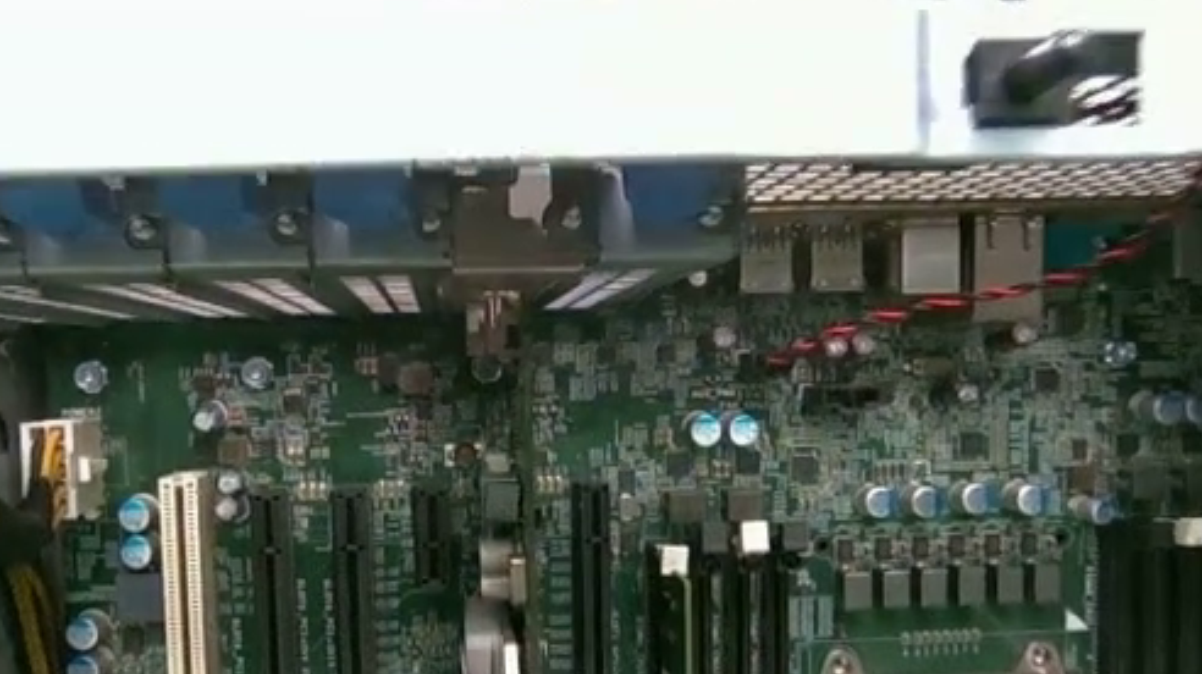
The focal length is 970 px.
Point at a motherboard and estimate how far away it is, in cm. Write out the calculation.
Location: (770, 523)
Endpoints: (66, 590), (1097, 571)
Apparent size = √((1097 - 66)² + (590 - 571)²) = 1031 px
Real size ≈ 27.4 cm
Distance = focal length × real size / apparent size = 970 × 27.4 / 1031 = 25.8 cm
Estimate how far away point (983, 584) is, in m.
0.25
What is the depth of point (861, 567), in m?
0.26
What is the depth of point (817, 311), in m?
0.25
